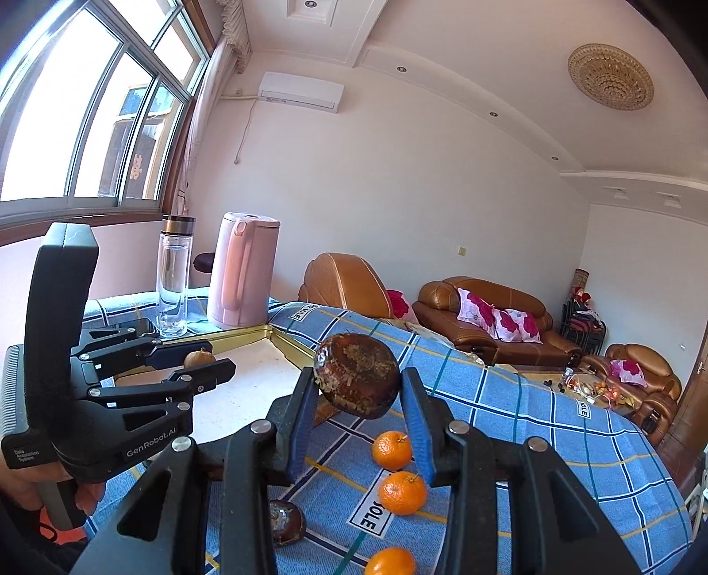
Question: Is the dark wrinkled fruit located at 356,375 farther from the camera than the spot at pixel 239,292, or is it the other way around?
Answer: the spot at pixel 239,292

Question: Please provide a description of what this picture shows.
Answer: The picture shows a living room with brown leather seating in the background, while in the foreground black grippers are in use over a table covered with a blue plaid cloth.

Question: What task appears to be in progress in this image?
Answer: Hand-held grippers are being used to pick up small round items from a table, possibly to place them in a tray.

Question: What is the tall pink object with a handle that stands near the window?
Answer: A pink jug or kettle

